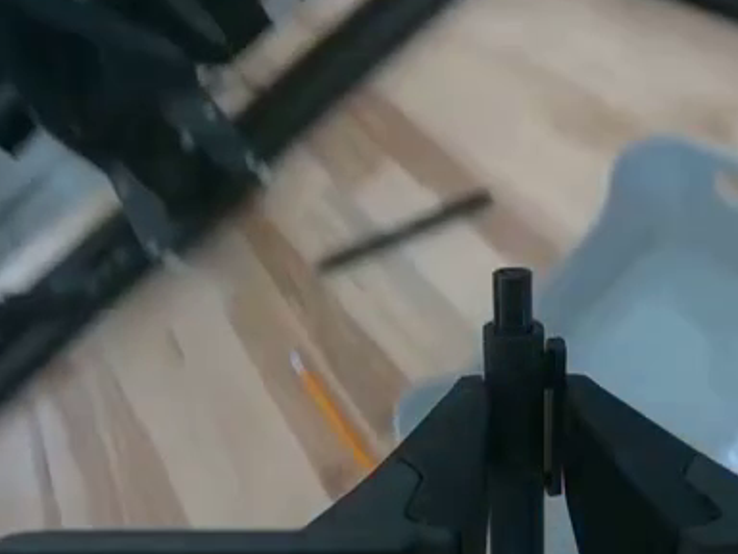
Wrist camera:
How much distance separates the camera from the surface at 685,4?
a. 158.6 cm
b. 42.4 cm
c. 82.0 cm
b.
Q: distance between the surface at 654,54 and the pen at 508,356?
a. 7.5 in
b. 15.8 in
b.
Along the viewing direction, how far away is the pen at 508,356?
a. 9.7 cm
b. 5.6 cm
a.
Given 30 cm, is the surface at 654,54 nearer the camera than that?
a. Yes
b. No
b.
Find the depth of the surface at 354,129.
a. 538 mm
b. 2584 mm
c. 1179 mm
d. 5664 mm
a.
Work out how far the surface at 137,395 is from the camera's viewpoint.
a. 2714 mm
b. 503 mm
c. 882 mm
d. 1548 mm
b.
